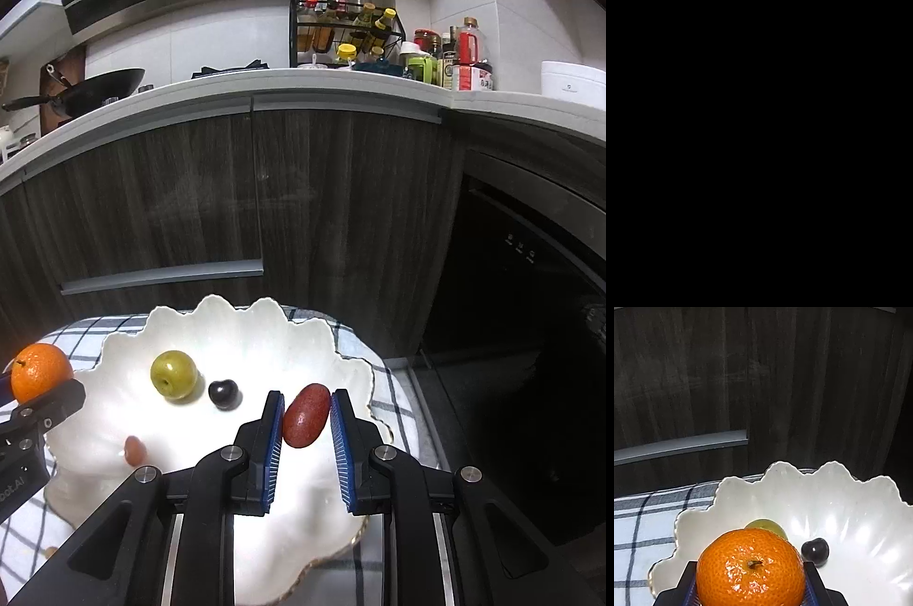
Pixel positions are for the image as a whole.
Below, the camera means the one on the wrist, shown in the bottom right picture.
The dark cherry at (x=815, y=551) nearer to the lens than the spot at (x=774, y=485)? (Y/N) Y.
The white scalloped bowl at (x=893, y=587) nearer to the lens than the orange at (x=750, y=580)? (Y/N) N.
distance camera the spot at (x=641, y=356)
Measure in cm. 43.9 cm.
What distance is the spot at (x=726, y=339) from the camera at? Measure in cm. 47.0 cm.
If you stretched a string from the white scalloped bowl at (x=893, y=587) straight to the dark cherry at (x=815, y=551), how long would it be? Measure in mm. 96 mm.
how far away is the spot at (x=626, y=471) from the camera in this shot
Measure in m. 0.557 m.
